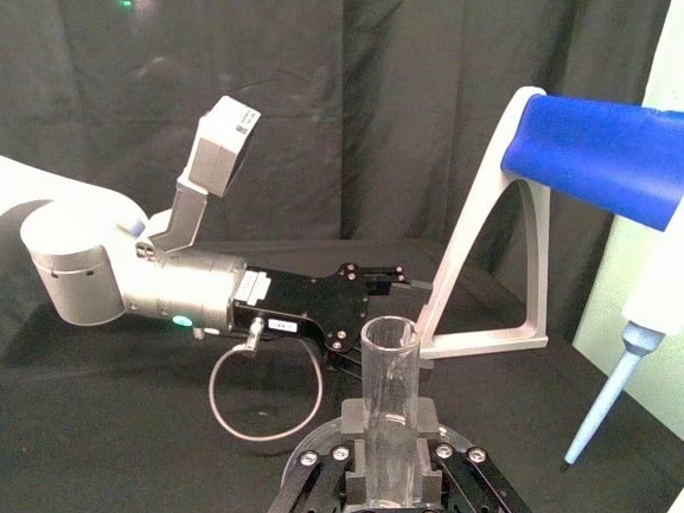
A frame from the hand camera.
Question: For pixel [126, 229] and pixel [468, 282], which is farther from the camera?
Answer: pixel [468, 282]

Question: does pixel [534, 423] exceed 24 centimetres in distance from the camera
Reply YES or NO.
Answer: YES

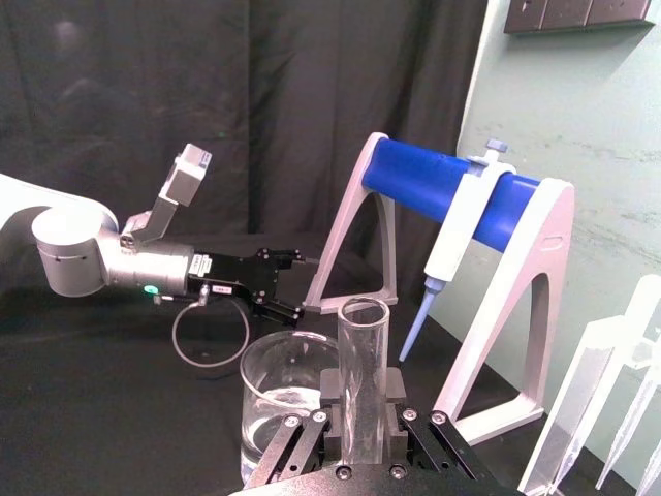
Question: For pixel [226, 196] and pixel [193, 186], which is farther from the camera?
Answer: pixel [226, 196]

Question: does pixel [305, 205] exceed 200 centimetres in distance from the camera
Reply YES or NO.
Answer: NO

